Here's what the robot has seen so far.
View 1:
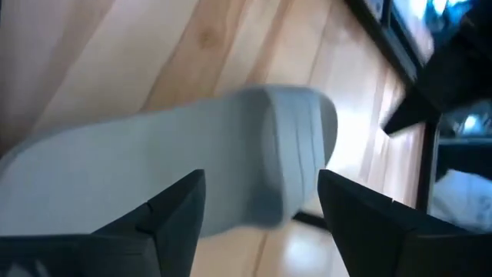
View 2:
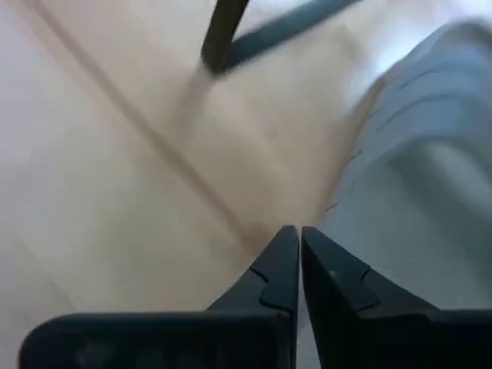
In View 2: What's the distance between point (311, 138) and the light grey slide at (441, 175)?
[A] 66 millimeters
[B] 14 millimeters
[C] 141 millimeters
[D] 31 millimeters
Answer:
[A] 66 millimeters
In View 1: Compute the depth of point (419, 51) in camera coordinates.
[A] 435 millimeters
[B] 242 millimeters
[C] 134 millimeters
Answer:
[A] 435 millimeters
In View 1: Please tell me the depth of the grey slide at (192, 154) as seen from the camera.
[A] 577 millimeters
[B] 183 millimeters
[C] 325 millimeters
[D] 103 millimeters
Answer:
[B] 183 millimeters
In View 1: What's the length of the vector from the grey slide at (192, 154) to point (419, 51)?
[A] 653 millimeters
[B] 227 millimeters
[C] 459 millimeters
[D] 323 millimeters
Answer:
[C] 459 millimeters
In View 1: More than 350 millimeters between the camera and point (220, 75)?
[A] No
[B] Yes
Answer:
[A] No
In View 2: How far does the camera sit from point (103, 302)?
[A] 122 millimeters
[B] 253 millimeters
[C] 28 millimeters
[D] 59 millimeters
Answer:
[A] 122 millimeters
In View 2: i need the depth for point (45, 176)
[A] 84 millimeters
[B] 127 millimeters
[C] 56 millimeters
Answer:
[B] 127 millimeters
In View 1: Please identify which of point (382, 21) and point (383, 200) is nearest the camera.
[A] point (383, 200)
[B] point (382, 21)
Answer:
[A] point (383, 200)
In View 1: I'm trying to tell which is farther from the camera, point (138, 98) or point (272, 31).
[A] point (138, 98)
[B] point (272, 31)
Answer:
[B] point (272, 31)
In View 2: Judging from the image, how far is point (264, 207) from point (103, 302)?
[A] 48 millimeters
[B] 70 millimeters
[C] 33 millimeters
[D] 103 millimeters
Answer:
[B] 70 millimeters
